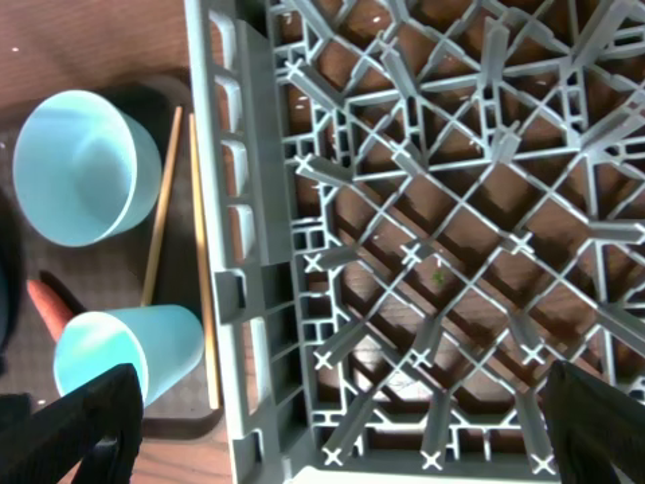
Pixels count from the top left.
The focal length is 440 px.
farther object (pixel (614,461) | pixel (59,143))	pixel (59,143)
pixel (555,305) z-depth	27.5 centimeters
straight-line distance pixel (211,200) to pixel (555,168)	21.4 centimeters
pixel (211,200) z-depth	24.9 centimeters
range to pixel (411,265)	29.6 centimeters
